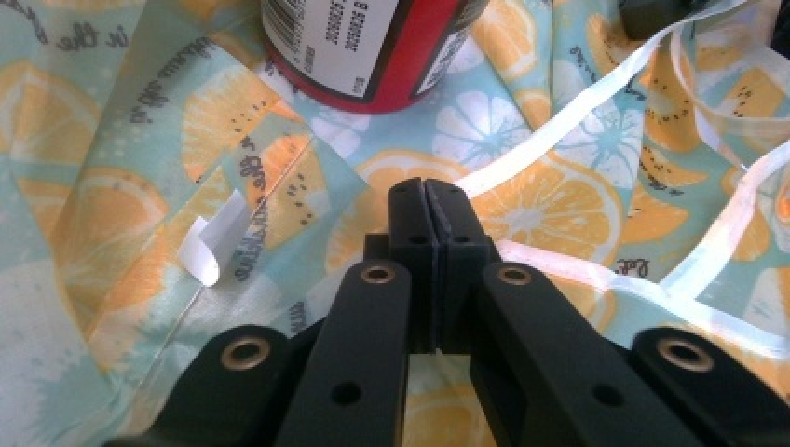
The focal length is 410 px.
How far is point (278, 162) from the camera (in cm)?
9.2
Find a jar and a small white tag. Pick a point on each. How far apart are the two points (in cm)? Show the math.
Jar: pixel (373, 45), depth ≈ 10.1 cm
Small white tag: pixel (211, 248), depth ≈ 8.2 cm
Gap across the image ≈ 5.9 cm
Depth gap = 10.1 - 8.2 = 1.9 cm
Straight-line distance = √(gap across the image² + depth gap²) = √(5.9² + 1.9²) = 6.2 cm
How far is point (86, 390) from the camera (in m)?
0.066
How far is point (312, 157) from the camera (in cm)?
9.6
